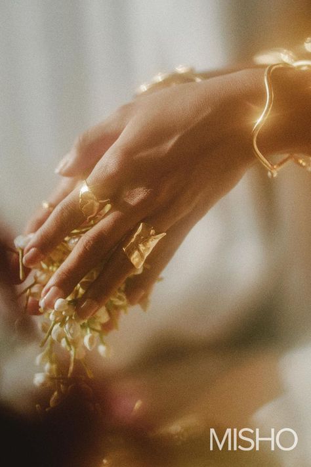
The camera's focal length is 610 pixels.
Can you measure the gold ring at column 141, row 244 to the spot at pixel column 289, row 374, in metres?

around 0.12 m

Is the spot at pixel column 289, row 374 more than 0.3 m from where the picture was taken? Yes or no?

yes

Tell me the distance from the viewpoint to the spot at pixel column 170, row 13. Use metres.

around 0.39 m

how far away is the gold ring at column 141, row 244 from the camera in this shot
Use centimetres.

around 33 cm

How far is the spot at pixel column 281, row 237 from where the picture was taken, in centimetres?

around 40 cm

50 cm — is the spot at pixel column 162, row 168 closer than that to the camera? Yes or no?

yes

